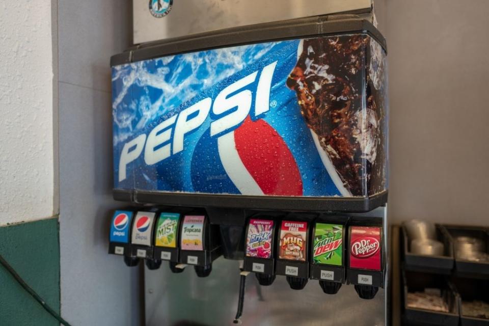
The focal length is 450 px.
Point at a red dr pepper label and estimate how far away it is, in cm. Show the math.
Pixel: (365, 248)
Opposite edges: (363, 226), (367, 269)
Size in pixels = sqrt((367 - 363)**2 + (269 - 226)**2) = 43 px
Actual size ~ 7.6 cm
Distance from the camera = focal length * actual size / size in pixels = 450 * 7.6 / 43 = 79.5 cm
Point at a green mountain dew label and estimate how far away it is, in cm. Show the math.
Pixel: (328, 244)
Opposite edges: (328, 224), (328, 264)
Size in pixels = 264 - 224 = 40 px
Actual size ~ 7.4 cm
Distance from the camera = focal length * actual size / size in pixels = 450 * 7.4 / 40 = 83.2 cm
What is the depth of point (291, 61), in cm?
82.7
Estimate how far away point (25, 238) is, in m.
0.90
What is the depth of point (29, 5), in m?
0.92
